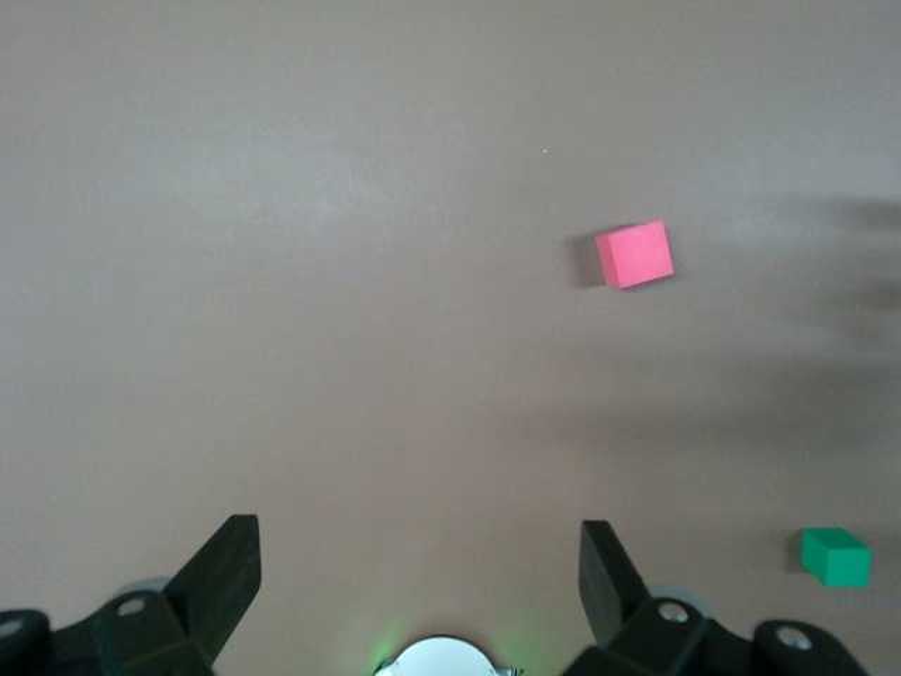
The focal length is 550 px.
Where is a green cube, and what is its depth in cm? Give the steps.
Pixel: (834, 555)
Opposite edges: (836, 528), (836, 586)
Apparent span = 586 − 528 = 58 px
Physical span ≈ 6.9 cm
Depth = focal length × physical span / apparent span = 550 × 6.9 / 58 = 65.4 cm
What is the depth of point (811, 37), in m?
0.597
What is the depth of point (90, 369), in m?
0.682
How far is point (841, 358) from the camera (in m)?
0.655
